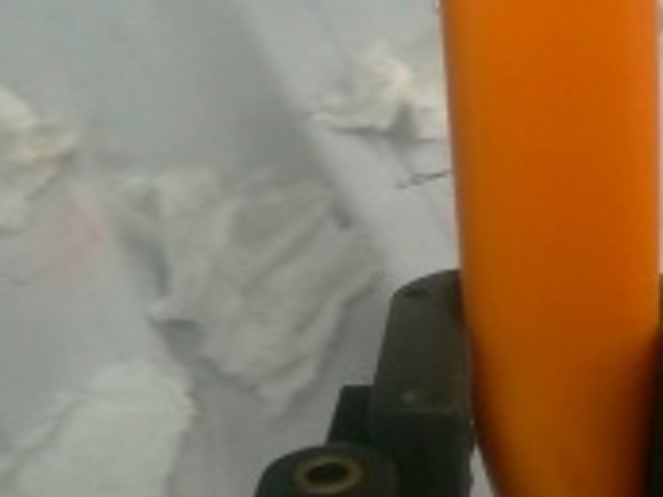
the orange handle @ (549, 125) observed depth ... 8.2 centimeters
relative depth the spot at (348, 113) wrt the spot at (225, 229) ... 4.2 centimeters
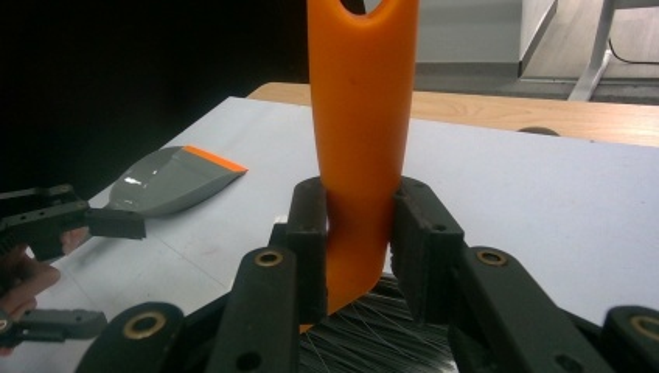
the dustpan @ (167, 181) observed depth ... 51.4 centimeters
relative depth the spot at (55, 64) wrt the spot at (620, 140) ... 27.1 centimeters
